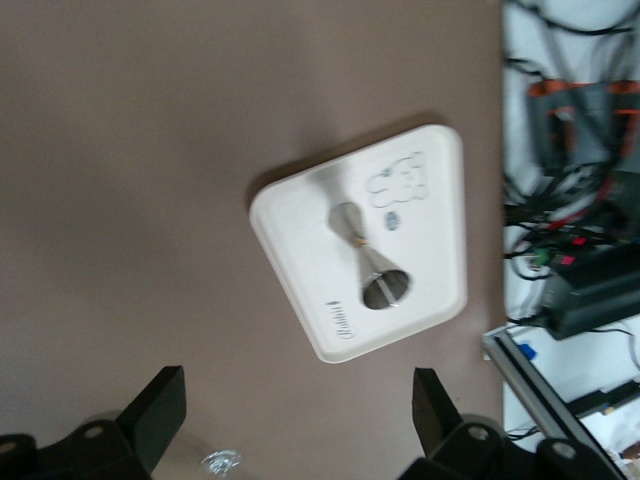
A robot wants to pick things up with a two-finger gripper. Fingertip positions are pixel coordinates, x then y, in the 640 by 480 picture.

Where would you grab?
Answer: [[344, 290], [410, 254]]

